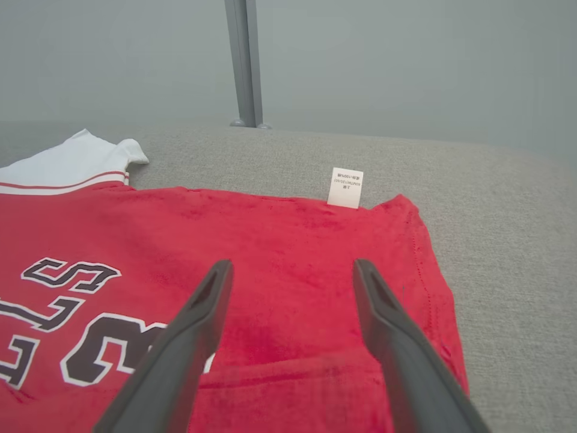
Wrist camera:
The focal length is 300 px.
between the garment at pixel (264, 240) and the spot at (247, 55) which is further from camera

the spot at (247, 55)

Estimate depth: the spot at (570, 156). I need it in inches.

23.1 in

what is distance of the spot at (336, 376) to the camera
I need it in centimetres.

13.4 cm

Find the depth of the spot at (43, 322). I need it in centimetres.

16.6 cm

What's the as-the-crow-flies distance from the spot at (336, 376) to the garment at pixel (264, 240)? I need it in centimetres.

10.7 cm

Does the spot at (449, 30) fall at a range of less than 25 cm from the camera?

no

